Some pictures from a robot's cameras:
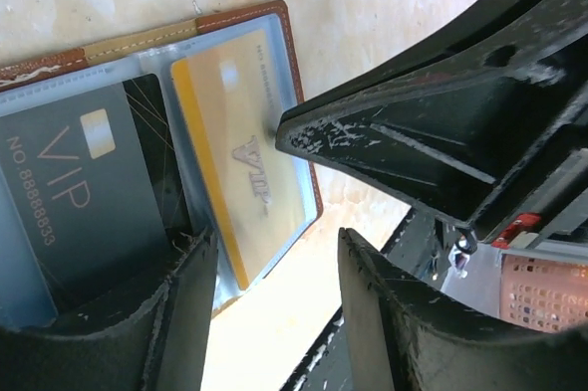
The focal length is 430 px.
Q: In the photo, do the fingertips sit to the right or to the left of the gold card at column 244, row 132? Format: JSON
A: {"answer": "right"}
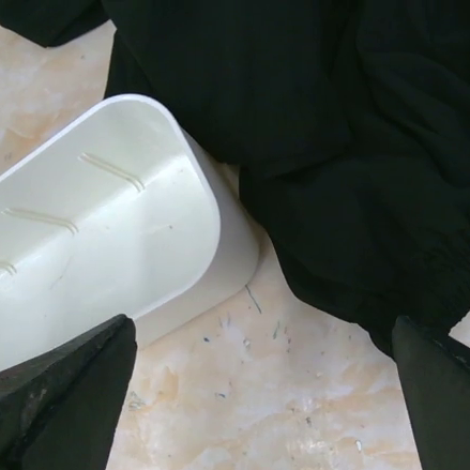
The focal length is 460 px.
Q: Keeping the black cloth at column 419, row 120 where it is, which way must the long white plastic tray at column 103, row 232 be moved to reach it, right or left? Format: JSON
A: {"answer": "right"}
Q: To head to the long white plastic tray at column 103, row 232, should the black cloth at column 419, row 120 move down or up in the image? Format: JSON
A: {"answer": "down"}
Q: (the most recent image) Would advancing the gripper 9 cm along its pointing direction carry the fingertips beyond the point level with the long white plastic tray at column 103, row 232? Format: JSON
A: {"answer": false}
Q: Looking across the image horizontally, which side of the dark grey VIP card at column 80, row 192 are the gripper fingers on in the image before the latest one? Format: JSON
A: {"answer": "right"}
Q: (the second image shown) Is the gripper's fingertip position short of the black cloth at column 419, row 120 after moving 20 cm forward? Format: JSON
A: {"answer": false}
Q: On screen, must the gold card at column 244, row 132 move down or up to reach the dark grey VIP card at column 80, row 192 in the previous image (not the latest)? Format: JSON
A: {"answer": "down"}
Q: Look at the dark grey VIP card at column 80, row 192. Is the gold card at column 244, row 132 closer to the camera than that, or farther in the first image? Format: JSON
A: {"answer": "farther"}
